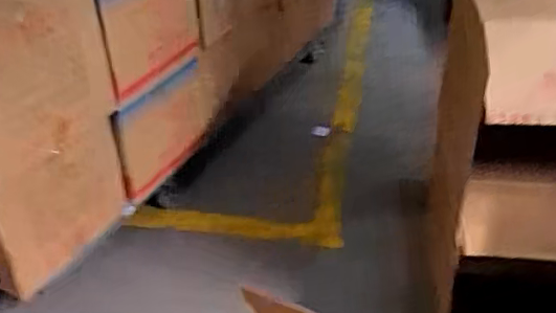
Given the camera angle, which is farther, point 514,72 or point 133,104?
point 133,104

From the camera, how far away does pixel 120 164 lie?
1.70 m

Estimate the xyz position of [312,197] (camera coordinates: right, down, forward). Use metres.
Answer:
(0.113, 0.144, 2.073)

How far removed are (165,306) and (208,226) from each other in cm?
31.4

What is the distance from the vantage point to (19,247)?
1.43 metres

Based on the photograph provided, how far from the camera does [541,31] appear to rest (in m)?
1.24

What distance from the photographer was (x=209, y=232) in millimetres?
2020

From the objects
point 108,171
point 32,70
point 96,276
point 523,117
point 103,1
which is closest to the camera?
point 523,117

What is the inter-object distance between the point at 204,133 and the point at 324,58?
3.610 ft

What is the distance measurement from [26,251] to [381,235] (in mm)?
1047

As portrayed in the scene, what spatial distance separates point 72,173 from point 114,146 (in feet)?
0.58

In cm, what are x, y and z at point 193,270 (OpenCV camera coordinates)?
(-30.0, 39.6, 200.5)

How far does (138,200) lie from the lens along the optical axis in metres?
1.95

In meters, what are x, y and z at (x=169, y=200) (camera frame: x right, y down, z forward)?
(-0.397, 0.158, 2.072)

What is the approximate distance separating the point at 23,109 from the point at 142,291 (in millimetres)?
867

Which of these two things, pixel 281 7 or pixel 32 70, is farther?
pixel 281 7

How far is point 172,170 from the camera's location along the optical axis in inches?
80.88

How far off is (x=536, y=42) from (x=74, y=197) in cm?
116.6

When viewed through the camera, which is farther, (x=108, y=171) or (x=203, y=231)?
(x=203, y=231)

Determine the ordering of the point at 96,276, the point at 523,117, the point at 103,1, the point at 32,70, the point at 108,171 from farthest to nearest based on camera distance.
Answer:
the point at 96,276
the point at 108,171
the point at 103,1
the point at 32,70
the point at 523,117

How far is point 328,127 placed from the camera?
2.31 m

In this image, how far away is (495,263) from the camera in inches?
52.74

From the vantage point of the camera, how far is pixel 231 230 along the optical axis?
2022mm
